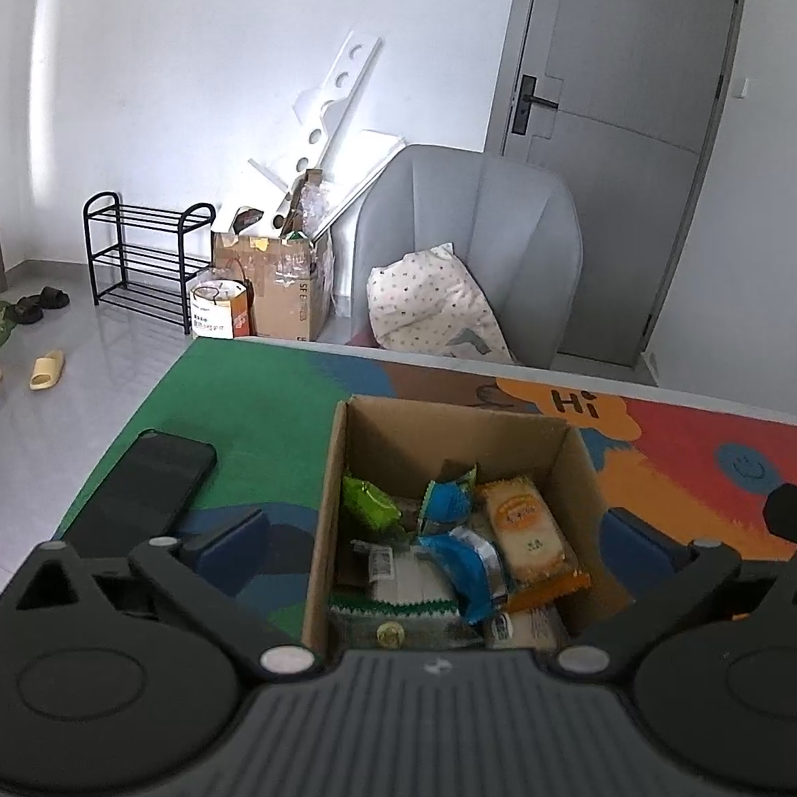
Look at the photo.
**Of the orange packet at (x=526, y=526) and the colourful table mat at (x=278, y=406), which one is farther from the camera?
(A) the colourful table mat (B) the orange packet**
(A)

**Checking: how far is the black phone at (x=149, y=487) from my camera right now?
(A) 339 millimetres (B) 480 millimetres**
(A)

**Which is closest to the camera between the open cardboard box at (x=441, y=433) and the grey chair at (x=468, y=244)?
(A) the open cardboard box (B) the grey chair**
(A)

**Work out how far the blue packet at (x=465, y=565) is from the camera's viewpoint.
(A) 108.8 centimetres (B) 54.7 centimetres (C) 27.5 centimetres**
(C)

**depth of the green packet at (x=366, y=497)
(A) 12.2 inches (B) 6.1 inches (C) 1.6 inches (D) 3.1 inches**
(A)

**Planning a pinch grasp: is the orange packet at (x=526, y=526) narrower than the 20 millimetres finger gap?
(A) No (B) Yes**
(A)

